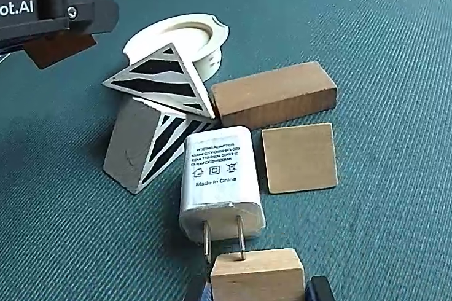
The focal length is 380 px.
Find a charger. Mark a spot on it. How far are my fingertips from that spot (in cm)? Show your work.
Where the fingertips would meet: at (266, 293), depth ≈ 12.9 cm
Charger: at (222, 195), depth ≈ 13.5 cm
Forward = object depth - fingertip depth = 13.5 - 12.9 = 0.6 cm
Right of the fingertips ≈ -1.6 cm
Down from the fingertips ≈ -3.4 cm
Distance = √(forward² + right² + down²) = √(0.6² + (-1.6)² + (-3.4)²) = 3.8 cm
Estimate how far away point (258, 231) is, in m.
0.145
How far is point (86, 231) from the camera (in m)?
0.158
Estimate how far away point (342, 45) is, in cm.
22.9
